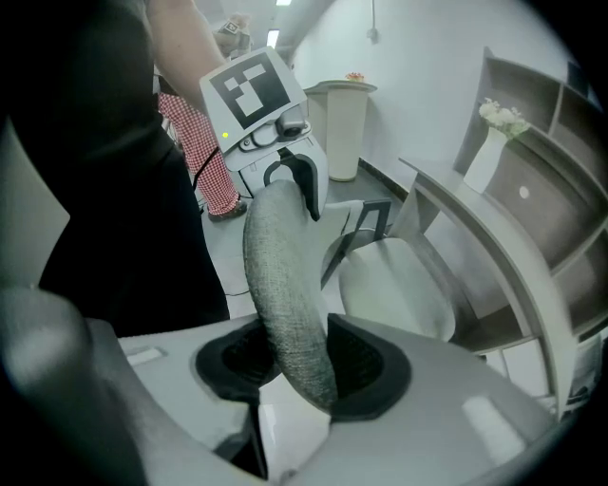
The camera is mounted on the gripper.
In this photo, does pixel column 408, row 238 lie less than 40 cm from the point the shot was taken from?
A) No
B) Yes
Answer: A
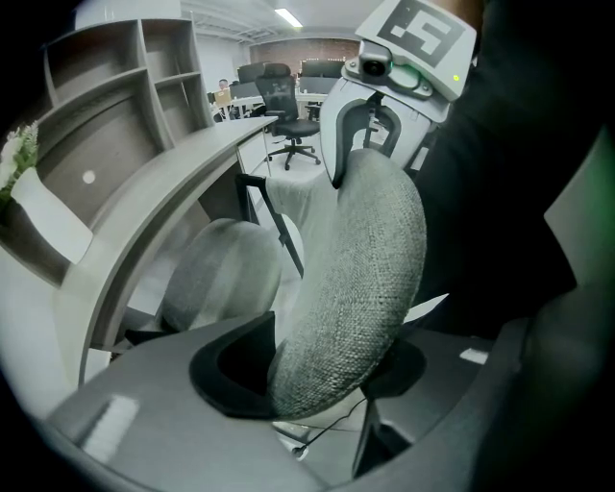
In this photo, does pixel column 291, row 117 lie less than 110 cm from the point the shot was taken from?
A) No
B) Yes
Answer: A
